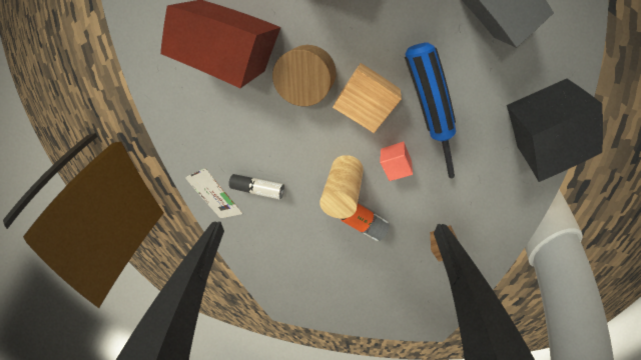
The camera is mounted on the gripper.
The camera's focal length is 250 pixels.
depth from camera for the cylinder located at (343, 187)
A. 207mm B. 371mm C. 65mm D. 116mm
A
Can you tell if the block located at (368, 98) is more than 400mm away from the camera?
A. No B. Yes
A
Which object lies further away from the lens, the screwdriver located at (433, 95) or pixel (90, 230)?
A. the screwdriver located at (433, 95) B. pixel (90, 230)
B
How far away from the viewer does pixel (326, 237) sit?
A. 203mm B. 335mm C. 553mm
B
